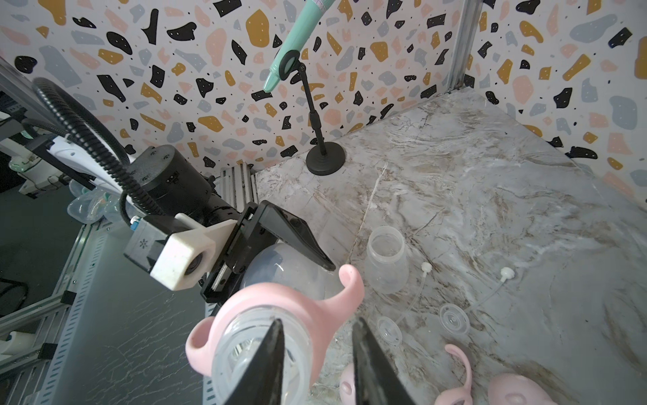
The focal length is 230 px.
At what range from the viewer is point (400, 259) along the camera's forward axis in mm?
331

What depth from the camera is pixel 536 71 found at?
51.7 centimetres

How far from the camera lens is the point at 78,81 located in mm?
487

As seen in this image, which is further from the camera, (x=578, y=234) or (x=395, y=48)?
(x=395, y=48)

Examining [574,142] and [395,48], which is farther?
[395,48]

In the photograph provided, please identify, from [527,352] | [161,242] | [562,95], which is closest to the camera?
[161,242]

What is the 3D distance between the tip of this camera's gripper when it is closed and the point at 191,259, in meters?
0.095

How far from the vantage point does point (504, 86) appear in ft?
1.964

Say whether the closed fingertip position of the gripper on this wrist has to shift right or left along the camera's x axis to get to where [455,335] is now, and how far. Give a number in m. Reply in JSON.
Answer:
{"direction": "right", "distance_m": 0.222}

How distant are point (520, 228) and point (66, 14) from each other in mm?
934

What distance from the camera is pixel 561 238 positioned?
41.1 cm

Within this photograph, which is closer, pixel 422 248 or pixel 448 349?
pixel 448 349

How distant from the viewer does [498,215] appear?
18.07 inches

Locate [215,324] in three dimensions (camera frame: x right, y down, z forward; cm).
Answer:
(-5.5, 6.1, 12.0)

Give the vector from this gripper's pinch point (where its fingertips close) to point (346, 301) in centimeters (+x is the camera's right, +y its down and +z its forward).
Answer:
(1.7, 0.8, 4.8)

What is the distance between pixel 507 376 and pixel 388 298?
0.595 feet

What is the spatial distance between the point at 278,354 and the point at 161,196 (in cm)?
19.7

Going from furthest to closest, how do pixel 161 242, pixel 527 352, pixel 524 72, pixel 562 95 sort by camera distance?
pixel 524 72
pixel 562 95
pixel 527 352
pixel 161 242

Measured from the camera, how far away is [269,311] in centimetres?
11.7

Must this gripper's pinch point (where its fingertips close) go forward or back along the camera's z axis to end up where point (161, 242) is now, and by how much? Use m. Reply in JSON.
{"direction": "forward", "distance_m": 0.049}

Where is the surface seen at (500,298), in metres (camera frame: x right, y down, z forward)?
(0.308, 0.154, 0.382)

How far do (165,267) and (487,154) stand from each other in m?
0.659

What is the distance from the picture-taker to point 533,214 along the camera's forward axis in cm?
44.4

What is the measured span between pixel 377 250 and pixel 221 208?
0.232 m

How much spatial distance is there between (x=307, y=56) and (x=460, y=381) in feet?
2.263

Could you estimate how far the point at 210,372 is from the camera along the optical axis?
118 mm

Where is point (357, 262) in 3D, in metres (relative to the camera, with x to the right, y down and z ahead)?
(0.081, 0.119, 0.473)
